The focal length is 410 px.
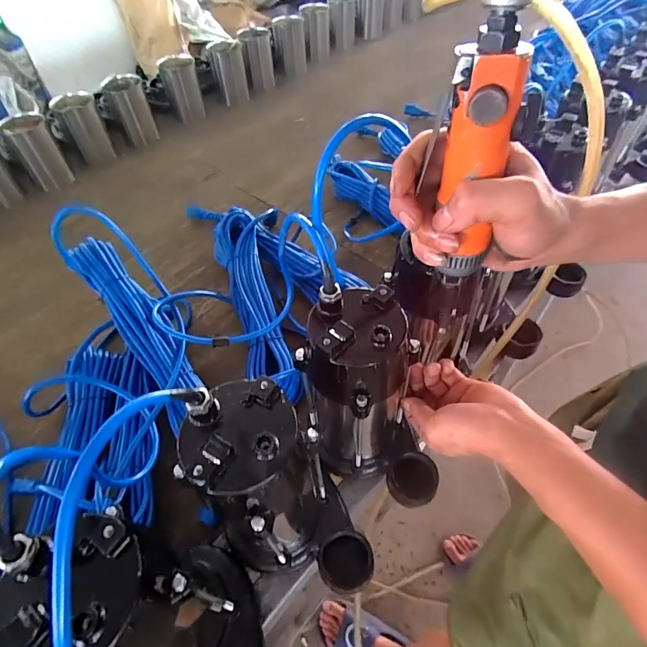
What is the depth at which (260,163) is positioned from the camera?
0.964m

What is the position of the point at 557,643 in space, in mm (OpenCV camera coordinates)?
(247, 339, 430)

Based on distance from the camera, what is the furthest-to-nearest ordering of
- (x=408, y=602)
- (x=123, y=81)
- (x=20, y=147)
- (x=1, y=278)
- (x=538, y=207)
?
1. (x=408, y=602)
2. (x=123, y=81)
3. (x=20, y=147)
4. (x=1, y=278)
5. (x=538, y=207)

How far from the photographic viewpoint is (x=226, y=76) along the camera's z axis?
1.131m

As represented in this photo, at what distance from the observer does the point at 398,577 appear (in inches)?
44.76

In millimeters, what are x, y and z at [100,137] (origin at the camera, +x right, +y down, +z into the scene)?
(-543, -451, 988)

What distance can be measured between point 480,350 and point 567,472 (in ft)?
0.926

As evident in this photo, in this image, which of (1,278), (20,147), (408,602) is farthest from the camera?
(408,602)

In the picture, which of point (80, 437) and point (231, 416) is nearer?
point (231, 416)

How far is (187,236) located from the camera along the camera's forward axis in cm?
79.5

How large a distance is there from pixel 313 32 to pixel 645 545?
1.550 m

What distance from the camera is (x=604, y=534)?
0.288 m

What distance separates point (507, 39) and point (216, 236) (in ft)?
1.876

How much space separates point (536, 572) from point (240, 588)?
33.1cm

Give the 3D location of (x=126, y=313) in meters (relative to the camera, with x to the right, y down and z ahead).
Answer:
(-0.262, -0.013, 0.539)

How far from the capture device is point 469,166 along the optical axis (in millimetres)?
240

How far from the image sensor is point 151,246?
0.786 meters

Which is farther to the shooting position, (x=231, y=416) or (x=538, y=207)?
(x=231, y=416)

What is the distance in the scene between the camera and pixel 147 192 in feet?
2.821

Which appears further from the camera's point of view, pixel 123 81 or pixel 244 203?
pixel 123 81

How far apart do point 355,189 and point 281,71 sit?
2.783ft

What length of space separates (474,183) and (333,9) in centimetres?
144.1

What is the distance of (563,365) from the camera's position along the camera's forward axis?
1.606 meters
